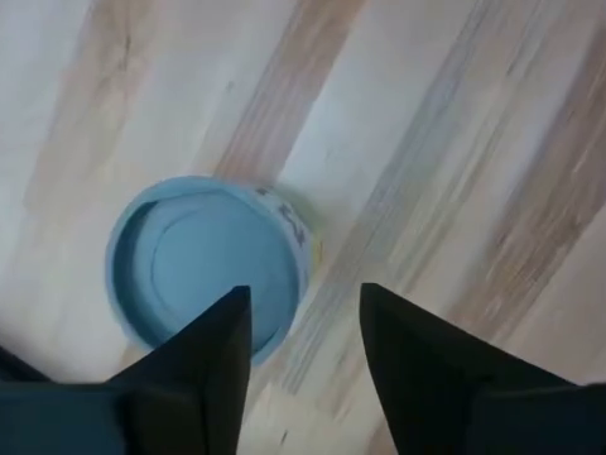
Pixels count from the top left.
The distance between the lens and the point at (131, 128) is 206 millimetres.
In camera coordinates, the point at (13, 70) has a depth of 209 millimetres.
When the point at (558, 36) and the point at (269, 387) are compared by camera distance, the farther is the point at (269, 387).
The real-world distance between the point at (53, 255) and the point at (13, 70) is approximately 105 millimetres.
The point at (575, 345) is at a depth of 195 millimetres.
The depth of the point at (53, 255) is 222 millimetres.
